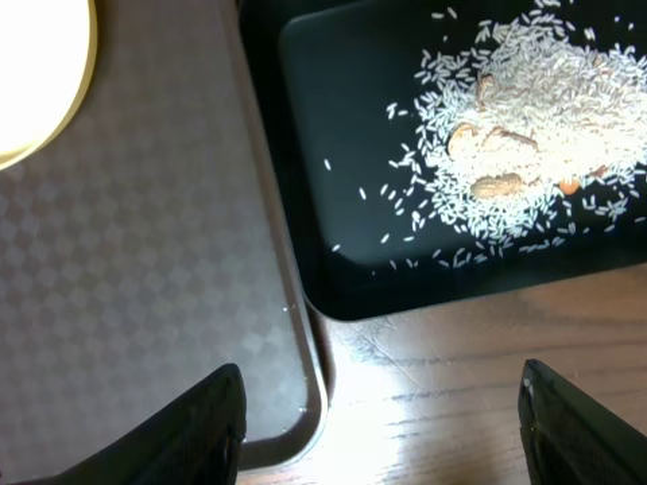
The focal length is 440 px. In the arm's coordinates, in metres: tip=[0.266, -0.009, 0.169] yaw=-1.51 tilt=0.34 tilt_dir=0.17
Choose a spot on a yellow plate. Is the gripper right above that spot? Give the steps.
Yellow plate: at (19, 42)
Where the gripper would land: (386, 270)
Error right in the image ≈ -0.224 m
Error up in the image ≈ 0.139 m
Image right, in the arm's axes = (cos(yaw), sin(yaw)) = (cos(-1.51), sin(-1.51)) = (0.061, -0.998)
Image up, in the arm's axes = (-sin(yaw), cos(yaw)) = (0.998, 0.061)
Move = error right × image right + error up × image up = -0.224 × (0.061, -0.998) + 0.139 × (0.998, 0.061) = (0.125, 0.232) m
Target = tip + move = (0.266, -0.009) + (0.125, 0.232) = (0.391, 0.223) m
Length of the move = √(0.125² + 0.232²) = 0.264 m
Lined up (within 0.02 m)? 0.264 ≥ 0.02, so no
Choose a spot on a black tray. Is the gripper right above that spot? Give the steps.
Black tray: at (333, 49)
Where the gripper would land: (386, 270)
Error right in the image ≈ -0.032 m
Error up in the image ≈ 0.132 m
Image right, in the arm's axes = (cos(yaw), sin(yaw)) = (cos(-1.51), sin(-1.51)) = (0.061, -0.998)
Image up, in the arm's axes = (-sin(yaw), cos(yaw)) = (0.998, 0.061)
Move = error right × image right + error up × image up = -0.032 × (0.061, -0.998) + 0.132 × (0.998, 0.061) = (0.130, 0.040) m
Target = tip + move = (0.266, -0.009) + (0.130, 0.040) = (0.396, 0.031) m
Length of the move = √(0.130² + 0.040²) = 0.136 m
Lined up (within 0.02 m)? 0.136 ≥ 0.02, so no
